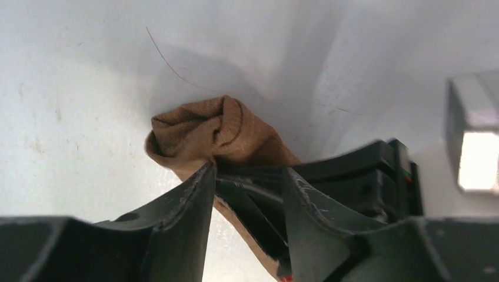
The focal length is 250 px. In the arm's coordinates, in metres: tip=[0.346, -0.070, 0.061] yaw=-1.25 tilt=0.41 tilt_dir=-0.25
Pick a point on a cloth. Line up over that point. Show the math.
Cloth: pixel (210, 130)
Spot straight below the gripper: (241, 153)
Offset right in the image: about -0.018 m
Offset up in the image: about 0.019 m
Image right, in the arm's axes = (cos(yaw), sin(yaw)) = (cos(-1.25), sin(-1.25)) = (0.315, -0.949)
Image up, in the arm's axes = (-sin(yaw), cos(yaw)) = (0.949, 0.315)
Move = offset right * image right + offset up * image up = -0.018 * (0.315, -0.949) + 0.019 * (0.949, 0.315) = (0.012, 0.023) m
Target = tip + move = (0.346, -0.070) + (0.012, 0.023) = (0.358, -0.047) m
Distance to move = sqrt(0.012^2 + 0.023^2) = 0.026 m
Already lined up (within 0.02 m)? 0.026 >= 0.02, so no
